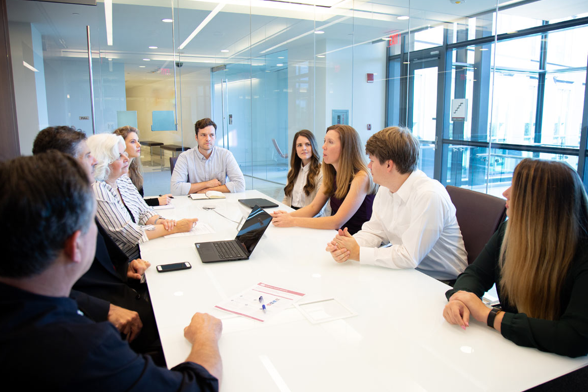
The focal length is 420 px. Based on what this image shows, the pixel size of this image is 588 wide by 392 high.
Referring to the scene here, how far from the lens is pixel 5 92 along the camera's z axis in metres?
3.98

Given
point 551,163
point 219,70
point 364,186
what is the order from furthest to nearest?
1. point 219,70
2. point 364,186
3. point 551,163

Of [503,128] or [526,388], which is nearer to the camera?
[526,388]

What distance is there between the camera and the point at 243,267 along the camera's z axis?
2009mm

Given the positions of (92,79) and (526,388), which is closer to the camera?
(526,388)

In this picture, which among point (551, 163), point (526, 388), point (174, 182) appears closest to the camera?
point (526, 388)

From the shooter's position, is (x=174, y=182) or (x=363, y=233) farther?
(x=174, y=182)

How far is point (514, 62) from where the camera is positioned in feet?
13.8

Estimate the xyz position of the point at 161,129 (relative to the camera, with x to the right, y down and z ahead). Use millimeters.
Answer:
(-1919, -962, 6078)

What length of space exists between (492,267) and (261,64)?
18.7ft

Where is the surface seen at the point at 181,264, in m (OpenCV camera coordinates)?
(-0.54, 0.33, 2.01)

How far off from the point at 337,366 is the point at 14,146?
451cm

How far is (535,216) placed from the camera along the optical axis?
4.43 ft

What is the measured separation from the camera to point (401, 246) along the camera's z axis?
6.46 feet

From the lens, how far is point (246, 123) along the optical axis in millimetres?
6925

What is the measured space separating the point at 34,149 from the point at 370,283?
169 cm

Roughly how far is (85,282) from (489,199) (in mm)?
1975

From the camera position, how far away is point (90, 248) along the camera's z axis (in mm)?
859

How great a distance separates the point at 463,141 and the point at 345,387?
443 cm

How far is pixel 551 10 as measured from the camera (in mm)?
3882

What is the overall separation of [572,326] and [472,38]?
4209mm

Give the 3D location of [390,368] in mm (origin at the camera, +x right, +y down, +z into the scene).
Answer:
(268, 481, 1166)

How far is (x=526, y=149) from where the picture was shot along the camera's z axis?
4267mm
